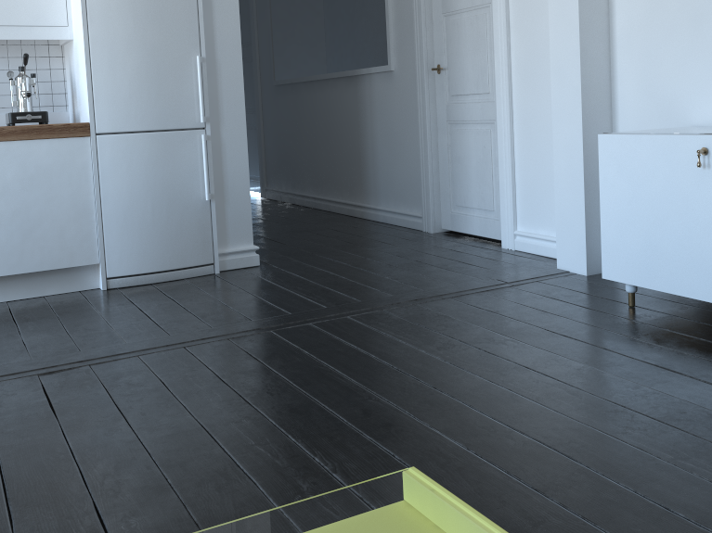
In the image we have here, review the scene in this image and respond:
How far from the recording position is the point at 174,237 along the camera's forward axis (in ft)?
14.7

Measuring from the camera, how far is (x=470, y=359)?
2.87 m

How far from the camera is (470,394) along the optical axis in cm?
254

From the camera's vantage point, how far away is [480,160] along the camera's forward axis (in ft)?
16.8

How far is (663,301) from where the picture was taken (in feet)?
11.4

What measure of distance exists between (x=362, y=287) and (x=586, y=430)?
6.52ft

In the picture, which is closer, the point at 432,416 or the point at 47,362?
the point at 432,416

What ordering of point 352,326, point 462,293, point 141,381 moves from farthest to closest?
point 462,293, point 352,326, point 141,381

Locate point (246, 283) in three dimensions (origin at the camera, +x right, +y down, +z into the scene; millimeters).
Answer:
(-571, 82, 4357)

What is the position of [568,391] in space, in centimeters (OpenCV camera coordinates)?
(64, 38, 250)

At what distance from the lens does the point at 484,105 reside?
5013 millimetres

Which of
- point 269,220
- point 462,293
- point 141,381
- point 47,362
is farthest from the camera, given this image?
point 269,220

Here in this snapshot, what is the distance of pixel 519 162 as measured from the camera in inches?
185

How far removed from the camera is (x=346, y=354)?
302 cm

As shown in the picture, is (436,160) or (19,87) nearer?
(19,87)

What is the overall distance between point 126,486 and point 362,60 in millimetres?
4676

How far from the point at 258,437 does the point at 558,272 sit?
2.25 meters

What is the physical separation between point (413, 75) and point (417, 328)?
9.19 ft

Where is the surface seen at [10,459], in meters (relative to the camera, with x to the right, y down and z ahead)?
(-0.91, 0.50, 2.30)

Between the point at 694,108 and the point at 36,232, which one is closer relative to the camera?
the point at 694,108

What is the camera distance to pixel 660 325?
312cm

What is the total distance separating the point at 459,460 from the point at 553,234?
2.65 m

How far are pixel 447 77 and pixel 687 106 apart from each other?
6.77 feet
